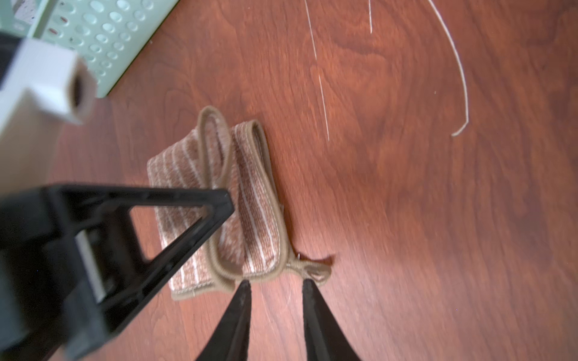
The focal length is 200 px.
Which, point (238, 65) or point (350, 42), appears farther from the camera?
point (238, 65)

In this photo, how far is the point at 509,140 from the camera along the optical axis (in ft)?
0.341

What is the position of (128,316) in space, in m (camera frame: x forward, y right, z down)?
(0.096, -0.072, 0.061)

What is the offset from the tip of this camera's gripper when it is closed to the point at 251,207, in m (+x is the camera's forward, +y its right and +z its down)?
(0.063, -0.023, -0.030)

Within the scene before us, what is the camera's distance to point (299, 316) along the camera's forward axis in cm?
7.1

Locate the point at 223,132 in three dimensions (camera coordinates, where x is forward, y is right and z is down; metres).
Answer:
(0.164, -0.046, -0.035)

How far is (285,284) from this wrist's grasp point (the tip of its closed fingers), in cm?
6.8

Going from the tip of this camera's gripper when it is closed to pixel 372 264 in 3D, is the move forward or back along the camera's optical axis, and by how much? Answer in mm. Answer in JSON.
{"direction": "forward", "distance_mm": 39}

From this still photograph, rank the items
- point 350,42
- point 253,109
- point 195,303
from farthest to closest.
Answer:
1. point 195,303
2. point 253,109
3. point 350,42

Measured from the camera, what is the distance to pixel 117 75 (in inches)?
9.91

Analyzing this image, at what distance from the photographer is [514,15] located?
102 mm

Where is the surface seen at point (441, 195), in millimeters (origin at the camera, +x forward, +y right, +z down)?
(117, 92, 9)

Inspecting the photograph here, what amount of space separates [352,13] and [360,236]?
139mm

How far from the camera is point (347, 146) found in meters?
0.139

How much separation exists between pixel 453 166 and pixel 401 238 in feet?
0.159

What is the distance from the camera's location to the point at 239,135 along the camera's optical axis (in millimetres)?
164

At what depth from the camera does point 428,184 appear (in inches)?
4.69

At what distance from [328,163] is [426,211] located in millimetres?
65

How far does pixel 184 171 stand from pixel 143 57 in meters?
0.147

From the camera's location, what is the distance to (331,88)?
0.142 m

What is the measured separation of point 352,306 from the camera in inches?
5.62

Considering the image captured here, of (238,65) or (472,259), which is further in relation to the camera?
(238,65)

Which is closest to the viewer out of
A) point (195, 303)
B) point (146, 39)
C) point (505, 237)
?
point (505, 237)

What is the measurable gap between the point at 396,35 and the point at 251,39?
4.26 inches

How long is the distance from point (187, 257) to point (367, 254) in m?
0.116

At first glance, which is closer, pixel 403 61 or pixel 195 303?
pixel 403 61

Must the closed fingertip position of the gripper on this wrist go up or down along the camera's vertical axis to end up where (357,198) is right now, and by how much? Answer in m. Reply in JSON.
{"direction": "up", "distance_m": 0.038}
